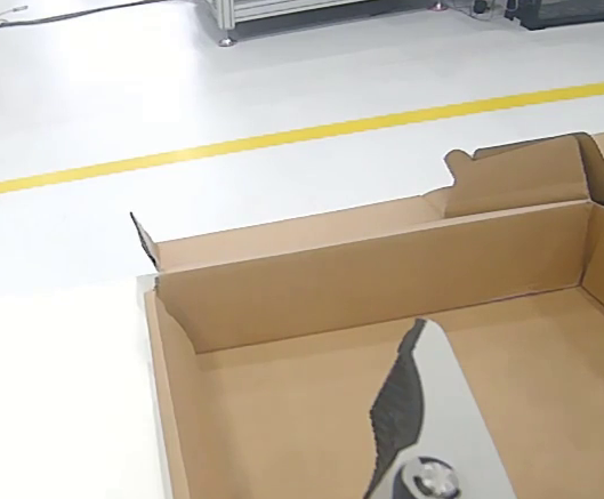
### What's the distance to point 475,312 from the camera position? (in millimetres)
444 millimetres

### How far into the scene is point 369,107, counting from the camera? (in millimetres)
2373 millimetres

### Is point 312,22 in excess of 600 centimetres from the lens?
no

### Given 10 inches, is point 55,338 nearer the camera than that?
no

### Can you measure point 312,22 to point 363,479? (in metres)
3.156 metres

